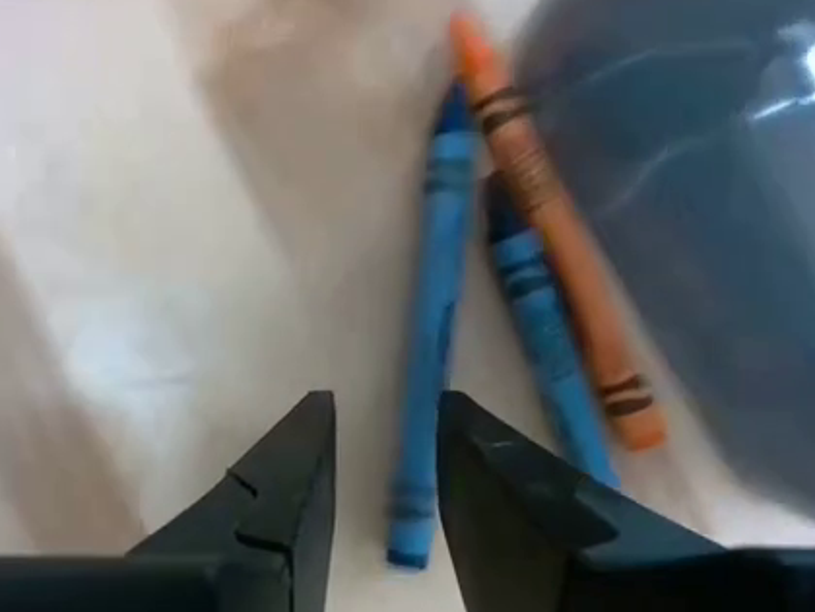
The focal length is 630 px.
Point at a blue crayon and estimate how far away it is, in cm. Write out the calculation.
Location: (455, 142)
Edge pixels: (409, 566), (460, 88)
Apparent size = √((460 − 409)² + (566 − 88)²) = 481 px
Actual size ≈ 9.2 cm
Distance = focal length × actual size / apparent size = 630 × 9.2 / 481 = 12.0 cm
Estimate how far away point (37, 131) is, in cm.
11.6
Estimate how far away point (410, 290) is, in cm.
12.4
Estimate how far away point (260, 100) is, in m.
0.122
